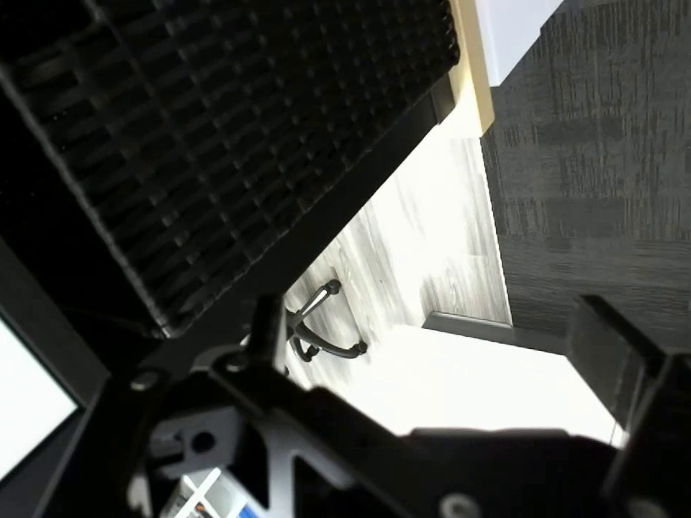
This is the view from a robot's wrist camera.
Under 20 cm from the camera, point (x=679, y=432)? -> yes
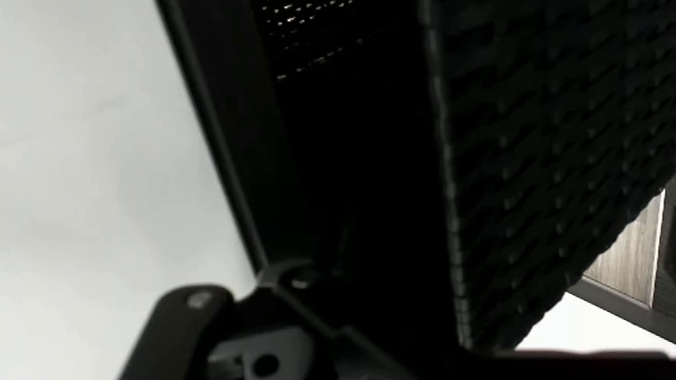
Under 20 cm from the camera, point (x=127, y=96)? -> yes
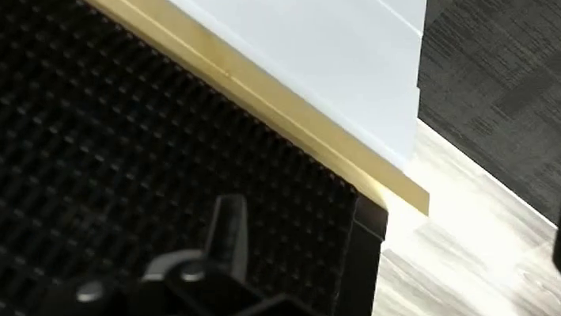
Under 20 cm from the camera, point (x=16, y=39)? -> no
